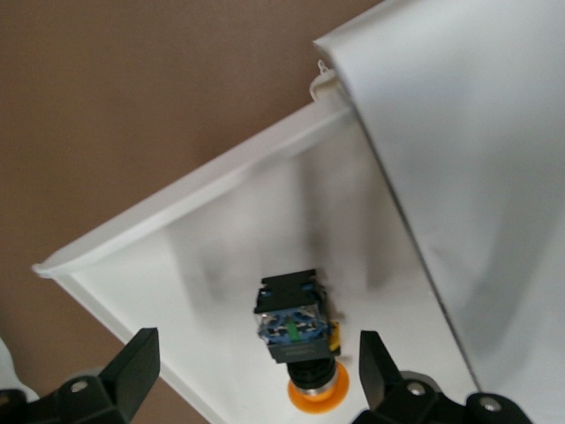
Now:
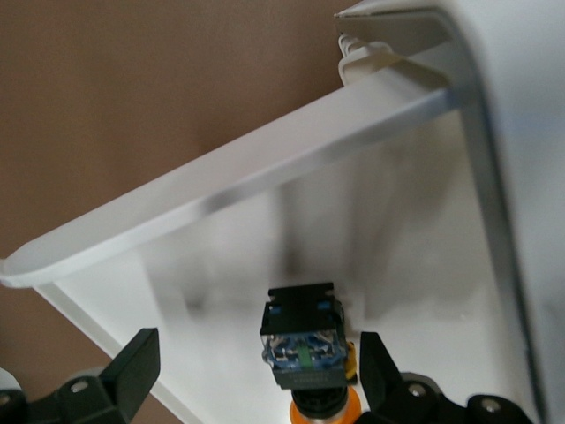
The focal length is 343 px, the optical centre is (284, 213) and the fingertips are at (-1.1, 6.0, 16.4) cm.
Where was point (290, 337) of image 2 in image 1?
[279, 315]
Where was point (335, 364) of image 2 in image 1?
[319, 336]
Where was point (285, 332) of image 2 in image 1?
[274, 310]
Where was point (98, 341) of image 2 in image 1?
[118, 333]
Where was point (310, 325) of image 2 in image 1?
[294, 302]
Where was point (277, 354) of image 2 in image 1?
[270, 331]
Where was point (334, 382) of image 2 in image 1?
[320, 354]
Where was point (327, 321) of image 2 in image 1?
[309, 299]
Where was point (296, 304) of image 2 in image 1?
[284, 287]
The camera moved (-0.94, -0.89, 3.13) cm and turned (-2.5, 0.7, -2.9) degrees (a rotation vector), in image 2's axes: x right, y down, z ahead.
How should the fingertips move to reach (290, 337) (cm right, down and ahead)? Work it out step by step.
Match in image 1: (279, 315)
Lens distortion: small
Without the rotation = (279, 315) rotated by (2.5, -0.7, 2.9) degrees = (270, 298)
Parallax in y = 298 - 337 = -39 px
Pixels from centre = 298 - 213 = 85 px
Depth = (focal length * move down - pixels from centre * move ahead) / parallax = (343 * (-0.89) - 85 * 3.13) / (-39) = (-305.27 - 266.05) / (-39) = -571.32 / (-39) = 14.6 cm
Right of the camera = (x - centre x) * depth / focal length = (290 - 284) * 14.6 / 343 = 0.3 cm
Down from the camera = (y - centre y) * depth / focal length = (337 - 213) * 14.6 / 343 = 5.3 cm
From the fingertips = (right, down, depth) - fingertips = (0.3, 5.3, 14.6) - (-1.1, 6.0, 16.4) = (1.4, -0.7, -1.8) cm
Between the fingers? yes
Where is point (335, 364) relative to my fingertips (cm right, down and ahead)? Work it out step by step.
Match in image 1: (319, 336)
Lens distortion: small
Without the rotation = (319, 336) rotated by (2.5, -0.7, 2.9) degrees = (309, 321)
Parallax in y = 321 - 364 = -43 px
Pixels from centre = 321 - 213 = 108 px
Depth = (focal length * move down - pixels from centre * move ahead) / parallax = (343 * (-0.89) - 108 * 3.13) / (-43) = (-305.27 - 338.04) / (-43) = -643.31 / (-43) = 15.0 cm
Right of the camera = (x - centre x) * depth / focal length = (335 - 284) * 15.0 / 343 = 2.2 cm
Down from the camera = (y - centre y) * depth / focal length = (364 - 213) * 15.0 / 343 = 6.6 cm
From the fingertips = (right, down, depth) - fingertips = (2.2, 6.6, 15.0) - (-1.1, 6.0, 16.4) = (3.3, 0.6, -1.4) cm
Between the fingers? maybe
